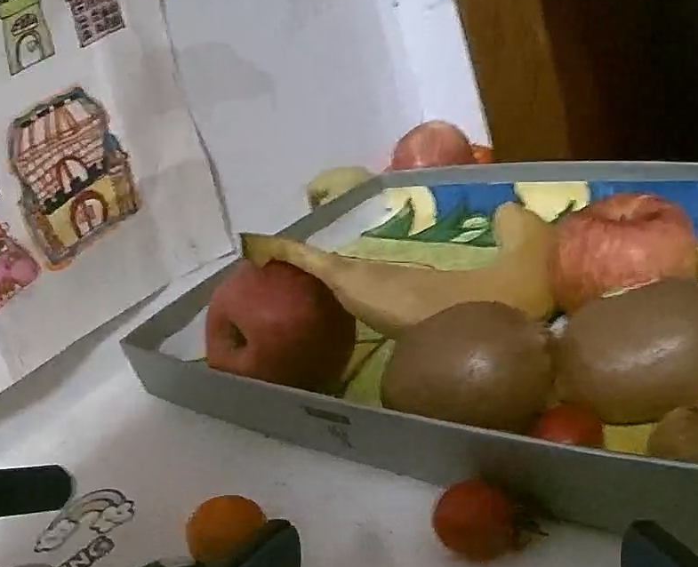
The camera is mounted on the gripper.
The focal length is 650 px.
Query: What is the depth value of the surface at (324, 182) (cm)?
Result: Roughly 51.8cm from the viewpoint.
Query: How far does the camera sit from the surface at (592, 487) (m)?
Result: Close to 0.172m.
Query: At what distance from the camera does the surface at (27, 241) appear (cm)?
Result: 38.7cm.
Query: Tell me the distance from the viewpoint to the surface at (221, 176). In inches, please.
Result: 19.1in.
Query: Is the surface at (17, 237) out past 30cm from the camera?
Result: Yes
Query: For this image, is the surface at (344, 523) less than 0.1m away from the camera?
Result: No
